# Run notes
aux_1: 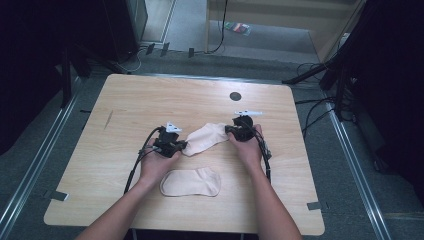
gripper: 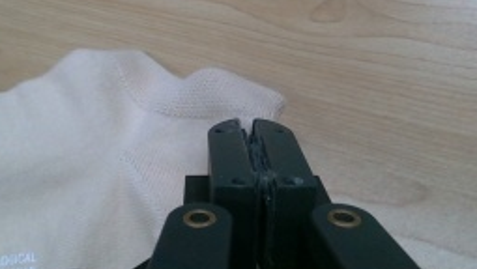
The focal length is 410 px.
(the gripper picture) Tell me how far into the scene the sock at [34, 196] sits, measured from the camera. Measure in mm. 120mm
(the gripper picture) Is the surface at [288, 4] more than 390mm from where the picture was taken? No
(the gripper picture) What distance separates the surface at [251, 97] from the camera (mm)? 126mm
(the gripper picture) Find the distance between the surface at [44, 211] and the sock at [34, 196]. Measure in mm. 7mm
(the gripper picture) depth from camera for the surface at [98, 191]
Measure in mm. 115mm
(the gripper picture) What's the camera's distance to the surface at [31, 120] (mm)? 135mm
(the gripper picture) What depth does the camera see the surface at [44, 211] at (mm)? 117mm
